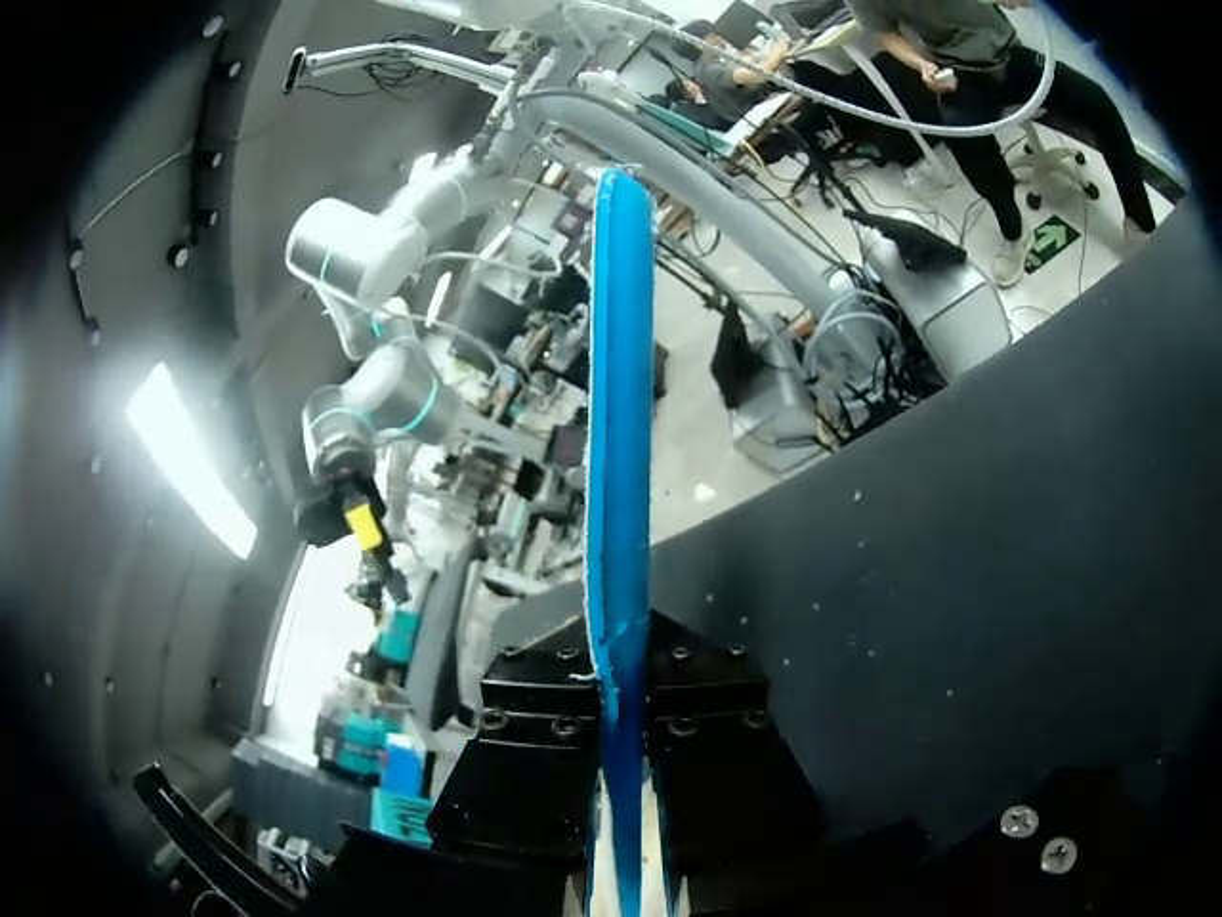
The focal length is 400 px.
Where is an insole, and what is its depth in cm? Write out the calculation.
Location: (615, 461)
Edges: (585, 541), (650, 543)
Span in the image = √((650 - 585)² + (543 - 541)²) = 65 px
True span ≈ 1.3 cm
Depth = focal length · true span / span in the image = 400 · 1.3 / 65 = 8.0 cm
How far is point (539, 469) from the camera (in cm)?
251.4
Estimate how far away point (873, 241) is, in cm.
78.8
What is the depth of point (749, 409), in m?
1.018
